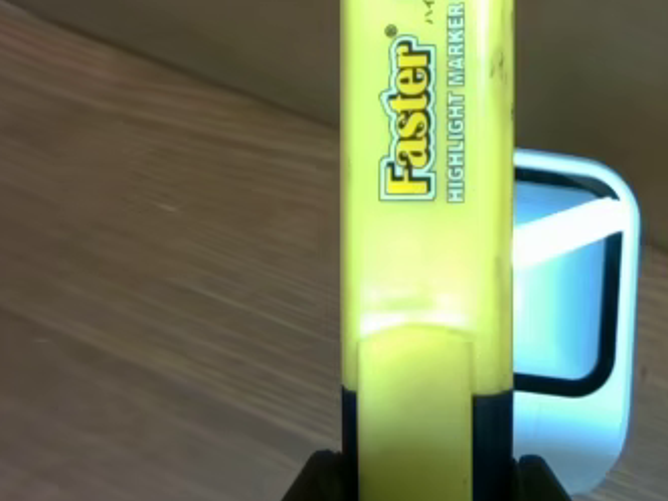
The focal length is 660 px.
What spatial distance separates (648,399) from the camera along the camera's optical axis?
0.922 ft

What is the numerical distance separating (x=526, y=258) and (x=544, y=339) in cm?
3.0

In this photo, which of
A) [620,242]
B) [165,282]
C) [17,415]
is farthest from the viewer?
[165,282]

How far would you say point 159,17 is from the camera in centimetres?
39.3

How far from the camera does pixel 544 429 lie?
8.67 inches

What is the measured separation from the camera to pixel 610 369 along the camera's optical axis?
22.1cm

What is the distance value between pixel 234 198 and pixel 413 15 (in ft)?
0.882

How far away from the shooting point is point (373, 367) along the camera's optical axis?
8.9cm

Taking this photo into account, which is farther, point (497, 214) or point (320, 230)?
point (320, 230)

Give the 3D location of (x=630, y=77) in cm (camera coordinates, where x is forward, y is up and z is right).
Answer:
(26.0, 7.3, 12.5)

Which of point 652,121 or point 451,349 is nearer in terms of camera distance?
point 451,349

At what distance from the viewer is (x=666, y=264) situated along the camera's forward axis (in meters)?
0.316

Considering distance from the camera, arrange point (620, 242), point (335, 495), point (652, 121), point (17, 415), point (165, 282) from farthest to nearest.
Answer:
point (165, 282) > point (17, 415) > point (652, 121) > point (620, 242) > point (335, 495)

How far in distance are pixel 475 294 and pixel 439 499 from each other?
1.09 inches

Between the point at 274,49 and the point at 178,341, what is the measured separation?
6.42 inches

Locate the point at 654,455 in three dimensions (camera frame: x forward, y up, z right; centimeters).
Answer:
(26.8, -9.1, 14.1)

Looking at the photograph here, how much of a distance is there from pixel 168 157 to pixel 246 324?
4.35 inches

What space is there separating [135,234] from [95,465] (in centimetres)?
11.3

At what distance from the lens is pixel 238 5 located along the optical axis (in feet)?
1.149

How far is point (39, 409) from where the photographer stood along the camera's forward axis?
30.0cm

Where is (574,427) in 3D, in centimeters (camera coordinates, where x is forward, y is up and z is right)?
(21.9, -6.2, 8.4)

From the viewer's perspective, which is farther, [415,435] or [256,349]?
[256,349]

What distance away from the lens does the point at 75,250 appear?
341mm
